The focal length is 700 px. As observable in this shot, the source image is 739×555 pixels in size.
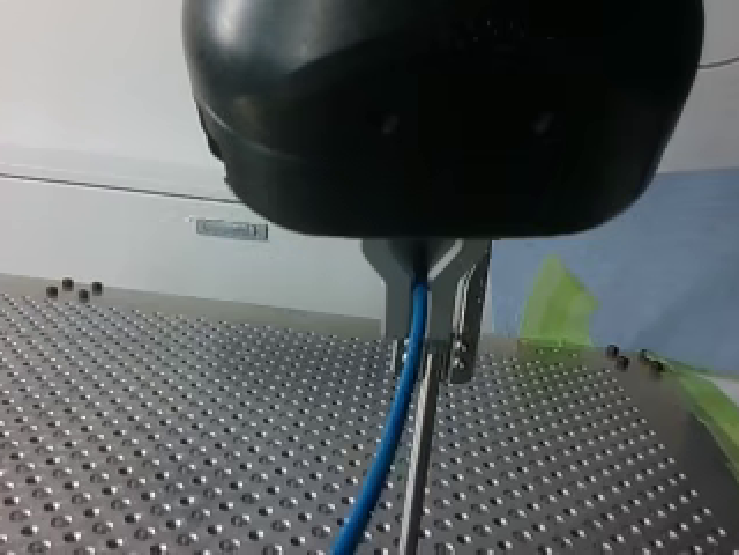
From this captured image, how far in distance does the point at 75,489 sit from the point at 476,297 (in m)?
0.231

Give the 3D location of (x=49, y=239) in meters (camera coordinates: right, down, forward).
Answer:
(-0.529, -0.063, 1.162)

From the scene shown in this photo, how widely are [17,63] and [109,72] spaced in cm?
17.8

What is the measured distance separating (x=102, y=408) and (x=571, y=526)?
0.943ft

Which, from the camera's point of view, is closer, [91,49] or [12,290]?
[12,290]

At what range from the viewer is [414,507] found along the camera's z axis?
0.285m

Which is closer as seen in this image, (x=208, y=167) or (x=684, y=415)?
(x=684, y=415)

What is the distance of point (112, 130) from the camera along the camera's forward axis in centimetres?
136.3

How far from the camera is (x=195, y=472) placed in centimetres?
37.8

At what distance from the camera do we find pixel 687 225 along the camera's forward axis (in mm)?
989

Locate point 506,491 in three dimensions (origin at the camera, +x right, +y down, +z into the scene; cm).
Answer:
(7.8, 12.1, 39.5)

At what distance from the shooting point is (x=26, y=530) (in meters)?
0.317

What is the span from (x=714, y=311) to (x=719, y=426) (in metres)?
0.389

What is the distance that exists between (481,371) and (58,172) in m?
0.859

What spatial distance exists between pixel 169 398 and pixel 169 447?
6.5 cm

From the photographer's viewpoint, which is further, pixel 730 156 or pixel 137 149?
pixel 137 149

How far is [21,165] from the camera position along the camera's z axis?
1.154m

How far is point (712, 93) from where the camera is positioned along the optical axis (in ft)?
4.018

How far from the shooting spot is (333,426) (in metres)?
0.450

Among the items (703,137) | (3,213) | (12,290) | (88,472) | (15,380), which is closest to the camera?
(88,472)

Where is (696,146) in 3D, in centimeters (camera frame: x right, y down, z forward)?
(57.1, -22.8, 124.6)

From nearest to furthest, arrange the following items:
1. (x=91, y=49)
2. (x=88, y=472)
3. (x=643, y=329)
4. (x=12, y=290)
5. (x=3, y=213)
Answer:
(x=88, y=472) < (x=12, y=290) < (x=643, y=329) < (x=3, y=213) < (x=91, y=49)

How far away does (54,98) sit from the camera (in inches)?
53.29
